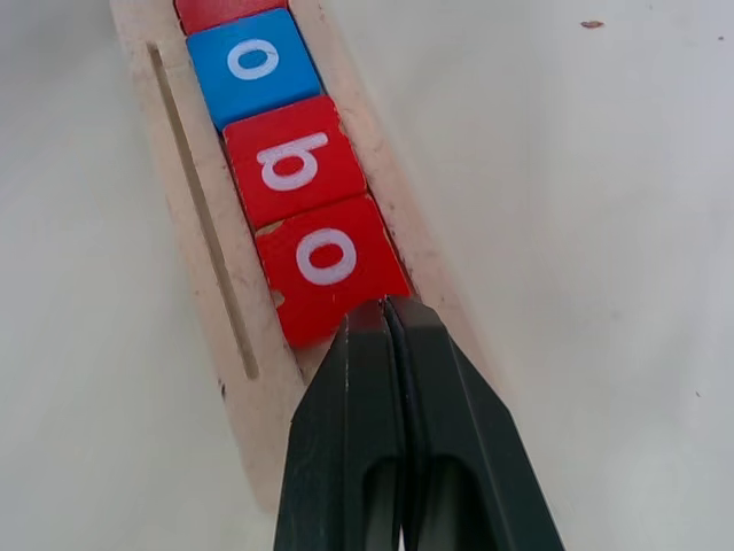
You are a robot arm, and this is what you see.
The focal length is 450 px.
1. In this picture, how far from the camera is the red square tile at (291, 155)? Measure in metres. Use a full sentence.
The distance from the camera to the red square tile at (291, 155) is 0.110 m.
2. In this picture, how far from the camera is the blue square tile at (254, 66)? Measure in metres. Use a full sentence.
The distance from the camera to the blue square tile at (254, 66) is 0.119 m.
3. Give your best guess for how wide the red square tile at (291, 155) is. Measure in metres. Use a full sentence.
The width across the red square tile at (291, 155) works out to 0.029 m.
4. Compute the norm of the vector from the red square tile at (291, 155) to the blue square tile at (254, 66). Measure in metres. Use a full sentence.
A straight line from the red square tile at (291, 155) to the blue square tile at (254, 66) would be 0.030 m long.
